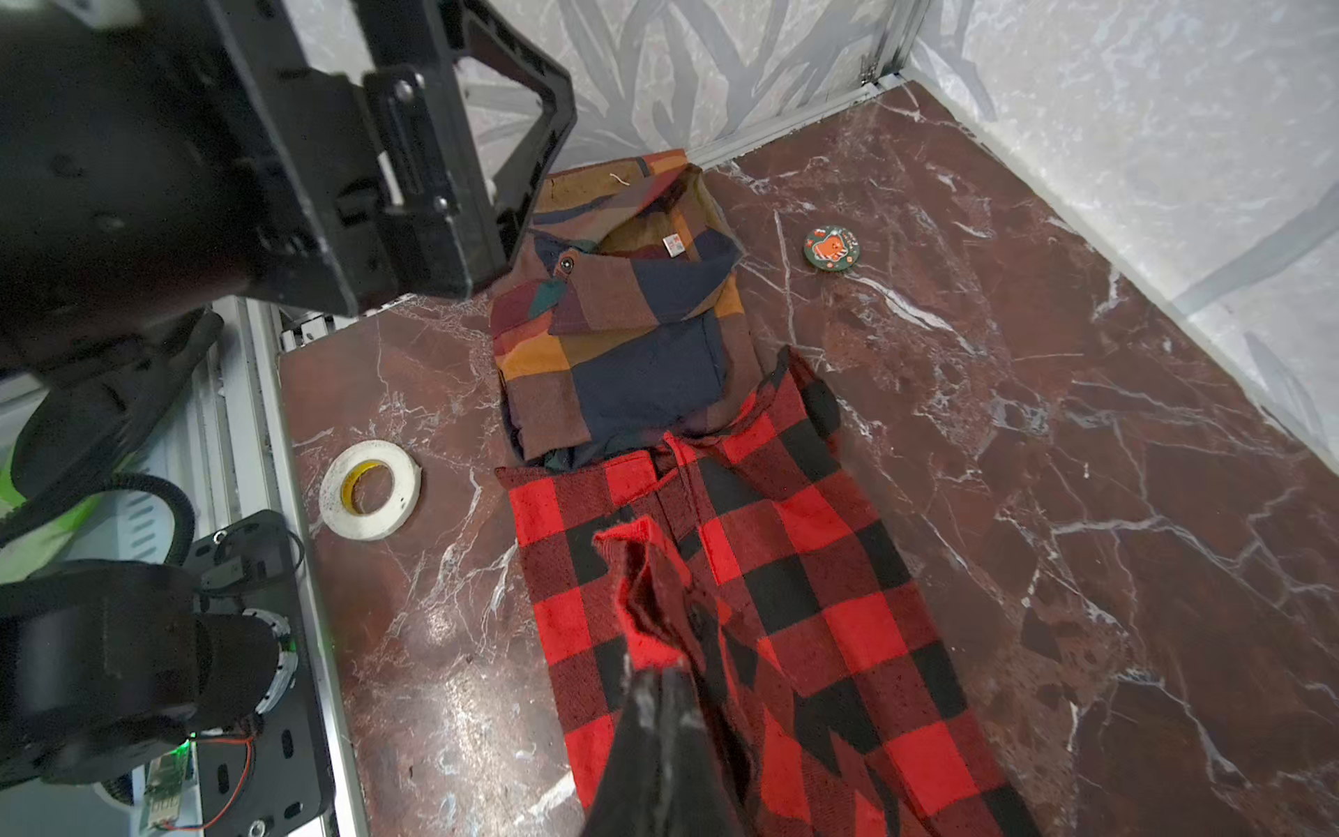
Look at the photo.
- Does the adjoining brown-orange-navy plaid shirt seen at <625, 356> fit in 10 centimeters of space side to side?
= no
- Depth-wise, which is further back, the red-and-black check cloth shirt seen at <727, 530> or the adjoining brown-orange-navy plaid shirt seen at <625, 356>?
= adjoining brown-orange-navy plaid shirt
